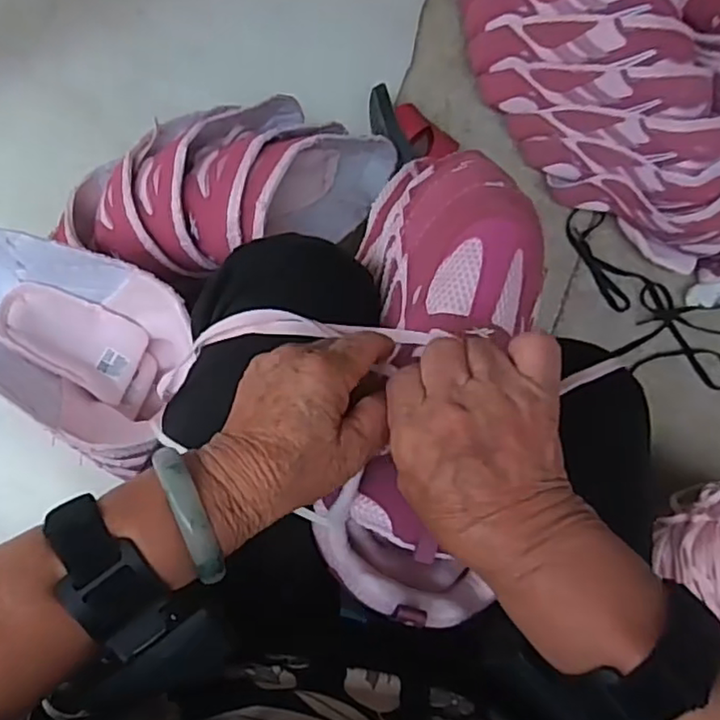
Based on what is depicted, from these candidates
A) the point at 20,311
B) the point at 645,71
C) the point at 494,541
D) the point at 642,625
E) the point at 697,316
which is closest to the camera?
the point at 642,625

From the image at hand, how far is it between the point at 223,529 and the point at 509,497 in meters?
0.125

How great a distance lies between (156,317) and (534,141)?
51.9cm

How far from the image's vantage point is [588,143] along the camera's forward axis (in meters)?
0.781

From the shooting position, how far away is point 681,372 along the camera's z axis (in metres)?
0.846

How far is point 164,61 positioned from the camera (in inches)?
32.93

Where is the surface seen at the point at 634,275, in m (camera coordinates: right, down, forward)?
(0.339, -0.102, 0.861)

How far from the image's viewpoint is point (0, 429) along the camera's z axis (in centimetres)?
73.4

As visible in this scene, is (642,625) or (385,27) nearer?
(642,625)

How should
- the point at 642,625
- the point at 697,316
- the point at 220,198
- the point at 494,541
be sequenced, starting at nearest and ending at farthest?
the point at 642,625, the point at 494,541, the point at 220,198, the point at 697,316

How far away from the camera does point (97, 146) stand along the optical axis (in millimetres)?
821

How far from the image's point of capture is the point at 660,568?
64.9 cm

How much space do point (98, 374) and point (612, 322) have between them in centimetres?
63.2

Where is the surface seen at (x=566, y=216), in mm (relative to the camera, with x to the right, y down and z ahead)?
(251, -175, 852)

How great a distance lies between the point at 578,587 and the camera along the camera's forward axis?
0.262 m

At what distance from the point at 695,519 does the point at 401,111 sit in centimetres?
53.3

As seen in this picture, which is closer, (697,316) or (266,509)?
(266,509)

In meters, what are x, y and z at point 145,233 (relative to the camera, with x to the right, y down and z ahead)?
(-0.207, -0.117, 0.592)

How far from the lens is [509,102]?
806mm

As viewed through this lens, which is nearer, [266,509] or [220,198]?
[266,509]

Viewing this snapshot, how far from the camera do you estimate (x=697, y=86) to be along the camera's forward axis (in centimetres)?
72.8

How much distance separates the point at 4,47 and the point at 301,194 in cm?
37.1

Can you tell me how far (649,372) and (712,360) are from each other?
0.247ft
